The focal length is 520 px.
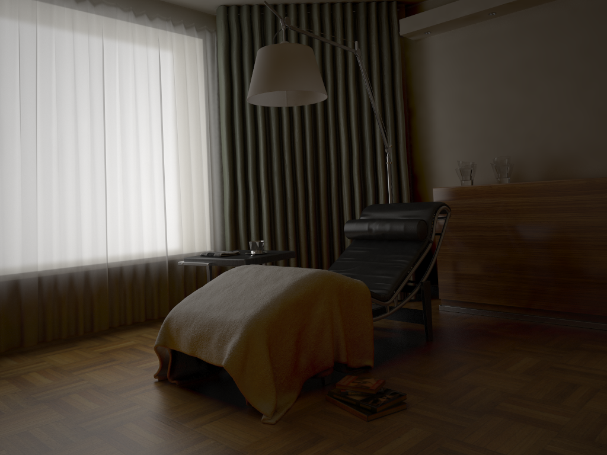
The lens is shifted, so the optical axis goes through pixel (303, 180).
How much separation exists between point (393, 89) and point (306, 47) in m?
1.70

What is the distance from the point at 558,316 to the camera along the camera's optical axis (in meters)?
3.27

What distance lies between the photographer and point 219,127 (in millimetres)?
4352

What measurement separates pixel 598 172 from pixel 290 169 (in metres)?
2.21

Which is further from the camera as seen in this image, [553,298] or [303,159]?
[303,159]

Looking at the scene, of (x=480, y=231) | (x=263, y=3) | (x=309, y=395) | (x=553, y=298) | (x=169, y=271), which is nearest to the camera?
(x=309, y=395)

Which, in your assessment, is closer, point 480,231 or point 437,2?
point 480,231

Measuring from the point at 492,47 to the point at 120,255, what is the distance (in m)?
3.15

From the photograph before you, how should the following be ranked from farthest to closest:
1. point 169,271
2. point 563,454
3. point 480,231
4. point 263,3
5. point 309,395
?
point 263,3 > point 169,271 > point 480,231 > point 309,395 > point 563,454

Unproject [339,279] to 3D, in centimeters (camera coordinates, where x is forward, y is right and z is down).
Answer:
(249, 17, 47)

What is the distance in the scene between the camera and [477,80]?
4.08m

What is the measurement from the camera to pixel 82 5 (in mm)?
3594

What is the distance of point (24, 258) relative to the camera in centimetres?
319

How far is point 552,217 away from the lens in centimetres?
327

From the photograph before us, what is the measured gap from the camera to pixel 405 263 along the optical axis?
9.86 feet

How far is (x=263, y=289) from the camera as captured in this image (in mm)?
2353

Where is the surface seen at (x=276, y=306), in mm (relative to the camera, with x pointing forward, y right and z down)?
(2204, -114, 531)

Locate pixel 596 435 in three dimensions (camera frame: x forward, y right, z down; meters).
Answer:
(1.77, 0.99, 0.86)

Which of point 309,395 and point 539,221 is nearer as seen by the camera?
point 309,395

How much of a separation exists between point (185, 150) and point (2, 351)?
5.97ft

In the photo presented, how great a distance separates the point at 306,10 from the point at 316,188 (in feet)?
4.84

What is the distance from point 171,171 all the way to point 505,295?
2551 mm

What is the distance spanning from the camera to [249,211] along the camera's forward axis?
4.29m
